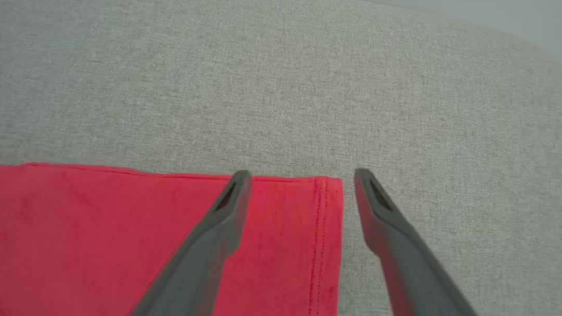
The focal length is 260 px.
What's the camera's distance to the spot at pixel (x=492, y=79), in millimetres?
232
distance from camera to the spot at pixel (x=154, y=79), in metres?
0.190
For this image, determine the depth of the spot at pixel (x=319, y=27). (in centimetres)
22.3
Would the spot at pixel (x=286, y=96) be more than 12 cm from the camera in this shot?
Yes.
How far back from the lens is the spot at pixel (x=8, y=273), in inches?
6.0
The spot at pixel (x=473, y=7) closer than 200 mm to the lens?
No.
